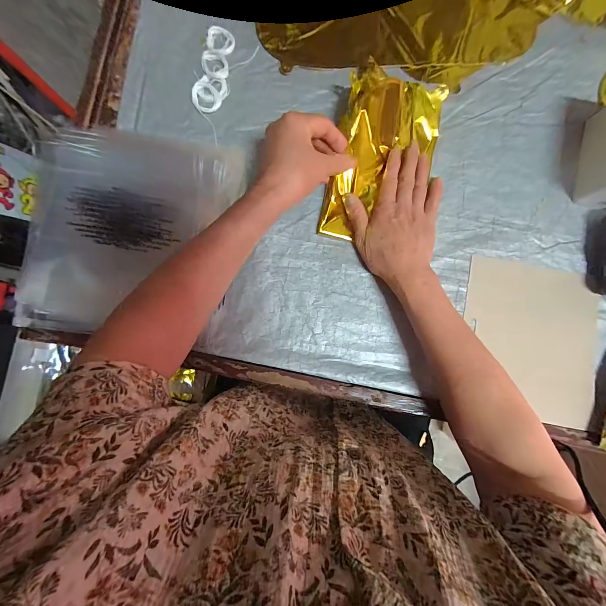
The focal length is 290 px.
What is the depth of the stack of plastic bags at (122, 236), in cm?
36.1
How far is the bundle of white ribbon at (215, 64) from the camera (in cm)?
39.0
